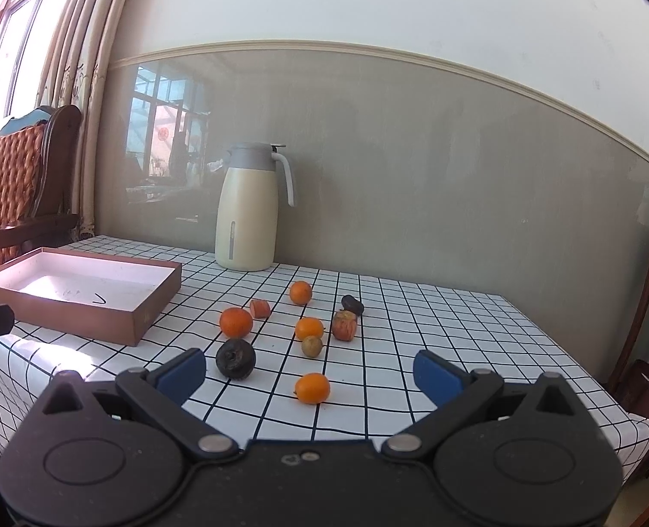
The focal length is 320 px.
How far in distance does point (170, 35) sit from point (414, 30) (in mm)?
692

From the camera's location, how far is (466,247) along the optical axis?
0.749 meters

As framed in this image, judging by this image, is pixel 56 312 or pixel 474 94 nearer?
pixel 56 312

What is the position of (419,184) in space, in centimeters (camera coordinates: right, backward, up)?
(22.7, -72.9, 19.0)

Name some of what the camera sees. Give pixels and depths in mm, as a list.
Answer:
- greenish fruit [311,346]: 370 mm
- small apple [344,325]: 424 mm
- orange kumquat [313,387]: 285 mm
- dark round fruit [235,358]: 306 mm
- cream thermos jug [247,226]: 644 mm
- shallow brown box [139,318]: 334 mm

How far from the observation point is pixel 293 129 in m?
0.727

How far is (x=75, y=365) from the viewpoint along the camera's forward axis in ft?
0.844

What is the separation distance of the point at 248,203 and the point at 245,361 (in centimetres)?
40.4

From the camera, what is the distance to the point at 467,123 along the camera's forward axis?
0.683m

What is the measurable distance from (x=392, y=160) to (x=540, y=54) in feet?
1.992

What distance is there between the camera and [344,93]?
0.696 meters

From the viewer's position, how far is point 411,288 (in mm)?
714

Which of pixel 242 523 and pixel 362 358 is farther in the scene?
pixel 362 358

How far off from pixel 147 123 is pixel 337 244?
2.096 feet

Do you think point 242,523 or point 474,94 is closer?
point 242,523

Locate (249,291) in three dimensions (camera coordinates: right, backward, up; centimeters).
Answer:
(-13.4, -56.5, -5.0)

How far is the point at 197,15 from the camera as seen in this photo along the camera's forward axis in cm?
67.6

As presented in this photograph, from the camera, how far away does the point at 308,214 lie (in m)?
0.768
